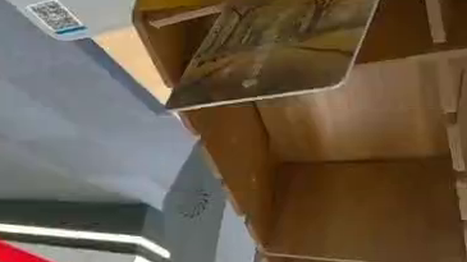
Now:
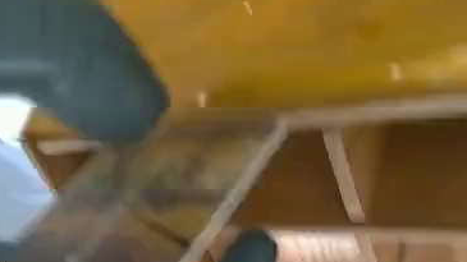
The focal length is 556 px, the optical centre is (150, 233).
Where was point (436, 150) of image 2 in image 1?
out of view
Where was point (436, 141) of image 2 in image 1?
out of view
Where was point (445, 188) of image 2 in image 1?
out of view
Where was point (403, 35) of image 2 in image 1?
out of view
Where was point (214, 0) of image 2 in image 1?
out of view
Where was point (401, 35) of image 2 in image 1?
out of view
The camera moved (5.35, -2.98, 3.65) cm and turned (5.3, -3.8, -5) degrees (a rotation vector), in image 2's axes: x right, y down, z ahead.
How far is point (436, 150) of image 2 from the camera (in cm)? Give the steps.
In image 1: out of view, so can't triangulate
Depth ≈ 12.2 cm
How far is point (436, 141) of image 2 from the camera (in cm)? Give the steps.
In image 1: out of view, so can't triangulate
Depth ≈ 12.3 cm
